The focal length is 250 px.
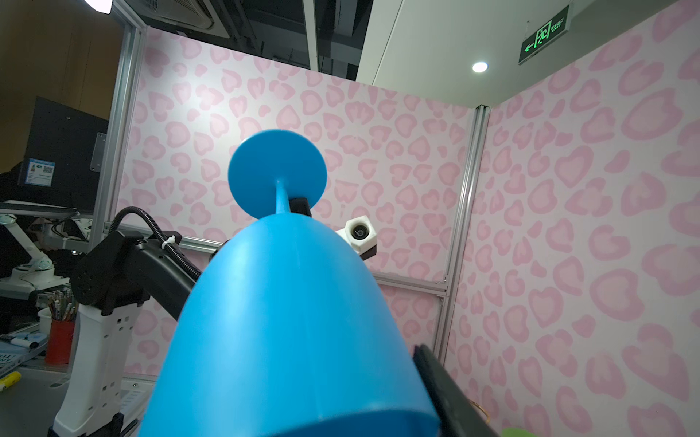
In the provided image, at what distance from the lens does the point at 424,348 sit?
8.8 centimetres

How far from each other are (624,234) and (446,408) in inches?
20.58

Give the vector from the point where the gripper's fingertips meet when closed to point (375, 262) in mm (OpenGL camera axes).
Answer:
(89, -77, -683)

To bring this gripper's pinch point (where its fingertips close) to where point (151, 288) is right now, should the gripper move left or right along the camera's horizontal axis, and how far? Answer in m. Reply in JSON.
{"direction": "left", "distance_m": 0.278}

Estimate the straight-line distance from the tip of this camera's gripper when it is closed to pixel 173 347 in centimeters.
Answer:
5.9

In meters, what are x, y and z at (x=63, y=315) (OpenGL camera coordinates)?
(-0.827, -0.262, -0.713)

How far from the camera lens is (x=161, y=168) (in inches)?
27.99

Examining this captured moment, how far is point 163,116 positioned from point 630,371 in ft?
3.642

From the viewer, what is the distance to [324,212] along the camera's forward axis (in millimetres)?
764

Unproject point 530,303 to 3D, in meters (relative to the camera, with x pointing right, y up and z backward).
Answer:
(0.386, -0.166, -0.515)

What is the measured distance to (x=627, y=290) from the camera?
1.206 feet

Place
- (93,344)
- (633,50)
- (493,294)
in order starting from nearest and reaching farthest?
1. (93,344)
2. (633,50)
3. (493,294)

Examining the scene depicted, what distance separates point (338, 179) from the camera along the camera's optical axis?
0.766 meters

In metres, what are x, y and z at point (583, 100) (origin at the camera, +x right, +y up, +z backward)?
(0.470, 0.222, -0.486)

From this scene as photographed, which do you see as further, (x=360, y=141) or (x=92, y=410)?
(x=360, y=141)

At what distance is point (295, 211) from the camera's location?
20.0 cm

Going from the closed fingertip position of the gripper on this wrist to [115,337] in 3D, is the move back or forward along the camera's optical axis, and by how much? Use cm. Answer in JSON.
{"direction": "forward", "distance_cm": 29.6}

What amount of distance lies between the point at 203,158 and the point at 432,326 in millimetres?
860

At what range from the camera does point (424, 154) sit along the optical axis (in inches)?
30.86

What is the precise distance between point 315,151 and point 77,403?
0.534 meters

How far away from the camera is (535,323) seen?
0.497 metres

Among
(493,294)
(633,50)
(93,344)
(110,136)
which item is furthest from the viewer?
(110,136)

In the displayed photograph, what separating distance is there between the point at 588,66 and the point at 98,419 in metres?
1.070

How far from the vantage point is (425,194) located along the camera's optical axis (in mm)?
786

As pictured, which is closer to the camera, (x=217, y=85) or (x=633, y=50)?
(x=633, y=50)

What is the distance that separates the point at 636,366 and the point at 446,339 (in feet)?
1.516
